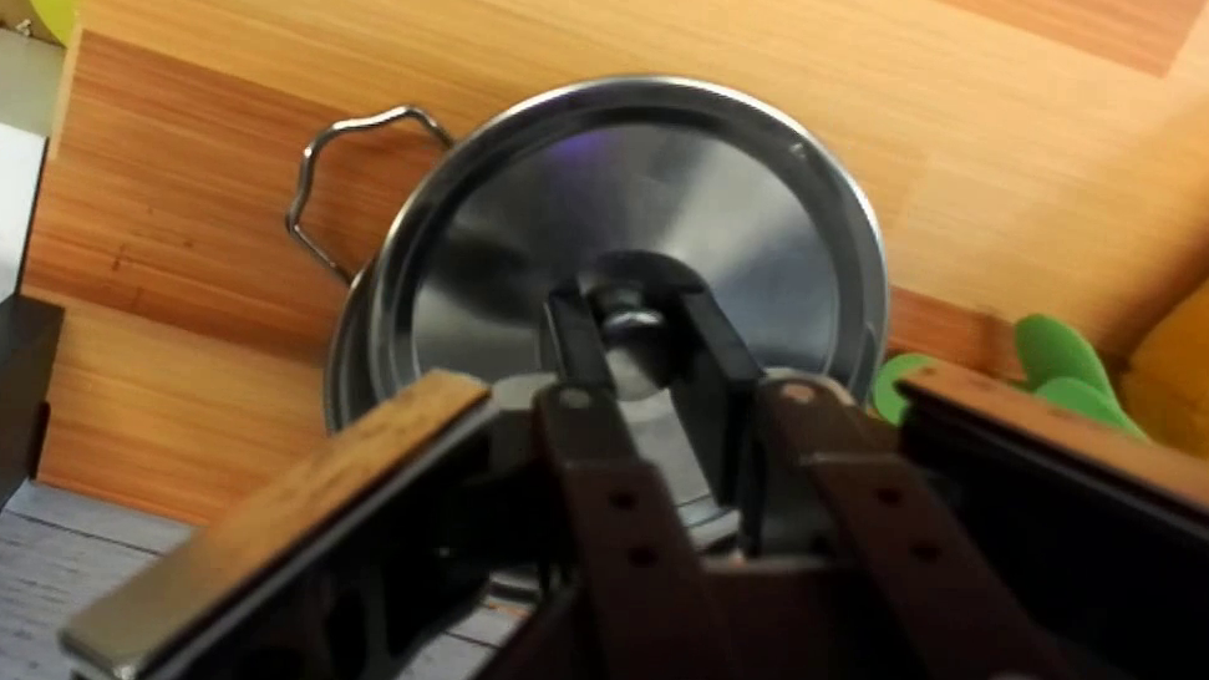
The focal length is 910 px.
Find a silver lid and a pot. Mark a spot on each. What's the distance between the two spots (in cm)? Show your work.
Silver lid: at (620, 203), depth: about 16.8 cm
Pot: at (350, 364), depth: about 18.3 cm
Difference in the image plane: about 6.1 cm
Depth difference = 18.3 - 16.8 = 1.5 cm
Distance = sqrt(difference in the image plane^2 + depth difference^2) = sqrt(6.1^2 + 1.5^2) = 6.3 cm
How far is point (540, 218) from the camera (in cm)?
16.9
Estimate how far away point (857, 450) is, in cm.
10.8
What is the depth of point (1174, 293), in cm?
20.7
